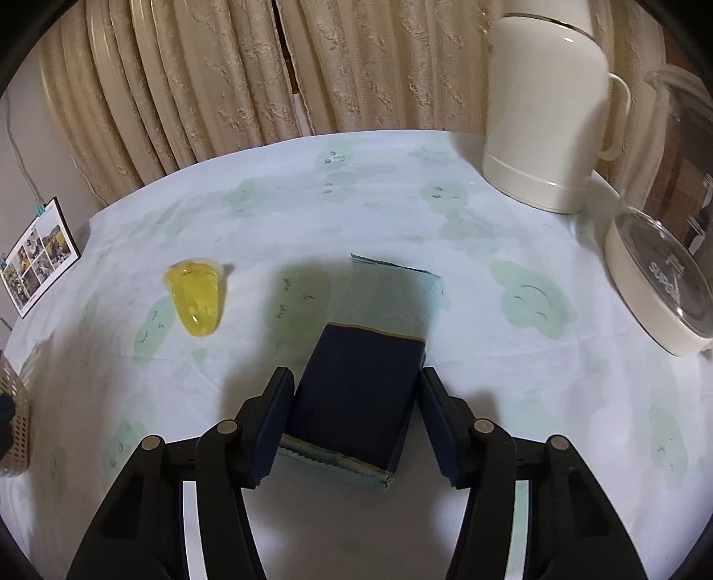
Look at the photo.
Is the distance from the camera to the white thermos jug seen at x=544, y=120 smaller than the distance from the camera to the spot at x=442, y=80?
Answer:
Yes.
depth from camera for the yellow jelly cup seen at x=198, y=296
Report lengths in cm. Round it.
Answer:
16 cm.
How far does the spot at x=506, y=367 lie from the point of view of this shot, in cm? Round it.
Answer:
12 cm.
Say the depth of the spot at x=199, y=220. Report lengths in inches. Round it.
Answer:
10 in.
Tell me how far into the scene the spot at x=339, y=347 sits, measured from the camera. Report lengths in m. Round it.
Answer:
0.12 m.
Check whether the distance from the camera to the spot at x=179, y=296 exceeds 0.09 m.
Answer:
Yes.
